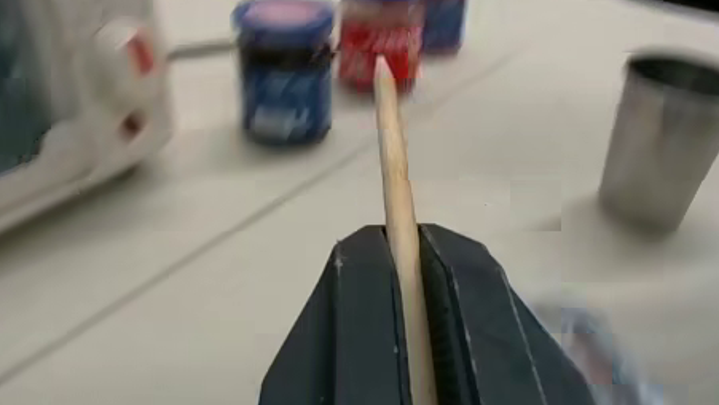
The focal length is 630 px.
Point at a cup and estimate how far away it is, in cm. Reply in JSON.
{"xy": [670, 137], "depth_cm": 31.3}
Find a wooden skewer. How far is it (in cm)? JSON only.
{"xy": [392, 160], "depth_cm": 11.0}
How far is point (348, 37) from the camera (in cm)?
44.9
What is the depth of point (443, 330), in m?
0.072
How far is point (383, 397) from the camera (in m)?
0.061
